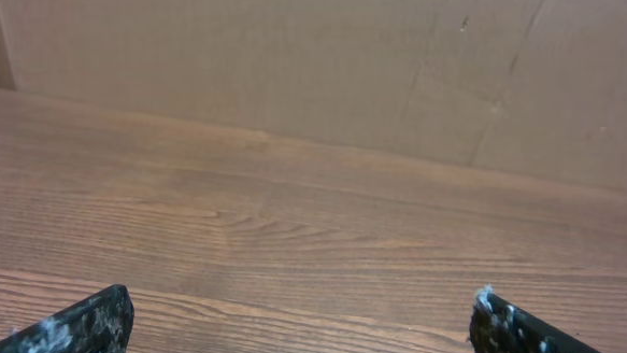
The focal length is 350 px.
<question>How far back from the lens is the brown cardboard wall at 285,65 (millimetres)? Tell me briefly.</question>
<answer>The camera is 562 millimetres from the brown cardboard wall at 285,65.</answer>
<question>Measure the straight-line distance from the spot at pixel 184,25 to the brown cardboard wall at 285,65. Measure in millimetres. Tell me briefly.</question>
<answer>That's roughly 165 millimetres.</answer>
<question>Tell me how far into the scene the spot at pixel 167,100 sits, measured from the camera. Measure in millimetres. Tell me briefly.</question>
<answer>Looks like 591 millimetres.</answer>
<question>what depth is the spot at pixel 561,123 at
Measure in millimetres. Tell me briefly.</question>
<answer>Its depth is about 600 millimetres.</answer>
<question>Which of the spot at pixel 426,274 or the spot at pixel 540,37 is the shorter distance from the camera? Tell me briefly.</question>
<answer>The spot at pixel 426,274 is nearer.</answer>
<question>What's the z-distance of the spot at pixel 100,262 from the camera (millimetres)? Tell me briefly.</question>
<answer>Looks like 302 millimetres.</answer>
